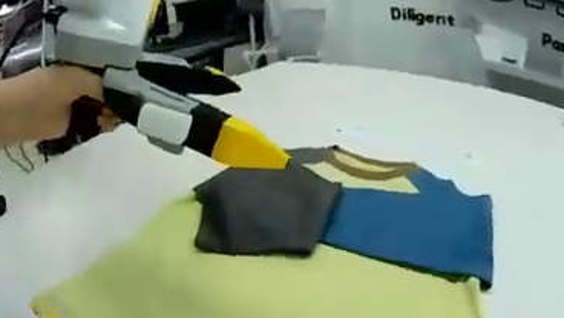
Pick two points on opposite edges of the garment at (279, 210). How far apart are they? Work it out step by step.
True size ~ 14.6 cm
Opposite edges: (202, 209), (331, 211)
Size in the image = sqrt((331 - 202)**2 + (211 - 209)**2) = 129 px
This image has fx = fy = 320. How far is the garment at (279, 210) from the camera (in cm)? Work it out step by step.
Distance = focal length * true size / size in the image = 320 * 14.6 / 129 = 36.2 cm
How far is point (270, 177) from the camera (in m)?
0.420
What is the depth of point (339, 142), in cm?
51.0
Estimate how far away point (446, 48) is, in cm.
204.5
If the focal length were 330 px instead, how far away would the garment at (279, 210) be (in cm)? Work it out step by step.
Distance = focal length * true size / size in the image = 330 * 14.6 / 129 = 37.3 cm
